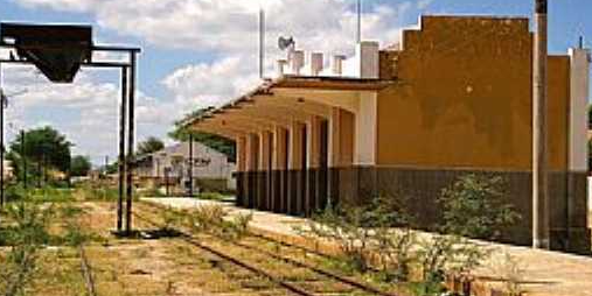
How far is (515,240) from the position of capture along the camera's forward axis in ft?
98.6

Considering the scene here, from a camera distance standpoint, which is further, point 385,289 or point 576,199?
point 576,199

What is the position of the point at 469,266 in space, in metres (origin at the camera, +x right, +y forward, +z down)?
(2.23, 15.44, 1.52)

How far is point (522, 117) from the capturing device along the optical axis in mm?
30960

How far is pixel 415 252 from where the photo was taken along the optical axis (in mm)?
17845

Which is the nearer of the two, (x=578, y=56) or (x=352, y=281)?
(x=352, y=281)

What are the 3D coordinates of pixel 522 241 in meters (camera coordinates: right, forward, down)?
(5.68, 30.16, 2.36)

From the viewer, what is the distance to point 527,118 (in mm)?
30930

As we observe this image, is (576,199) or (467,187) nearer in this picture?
(467,187)

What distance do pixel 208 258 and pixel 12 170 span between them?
5803 cm

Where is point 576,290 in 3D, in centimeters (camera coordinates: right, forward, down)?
(314, 1350, 160)

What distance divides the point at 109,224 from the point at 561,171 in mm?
12750

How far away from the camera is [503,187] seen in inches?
1193

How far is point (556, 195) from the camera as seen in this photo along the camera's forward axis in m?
30.8

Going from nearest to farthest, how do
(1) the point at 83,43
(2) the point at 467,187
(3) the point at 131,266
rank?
1. (2) the point at 467,187
2. (3) the point at 131,266
3. (1) the point at 83,43

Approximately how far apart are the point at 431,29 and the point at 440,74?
116cm

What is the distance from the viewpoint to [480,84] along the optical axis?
30.8 m

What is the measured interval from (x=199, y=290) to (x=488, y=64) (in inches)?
658

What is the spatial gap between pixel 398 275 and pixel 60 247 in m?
9.13

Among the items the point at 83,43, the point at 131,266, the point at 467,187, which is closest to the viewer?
the point at 467,187

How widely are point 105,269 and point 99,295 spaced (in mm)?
4129

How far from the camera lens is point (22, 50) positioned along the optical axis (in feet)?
90.3

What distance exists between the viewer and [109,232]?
29319mm
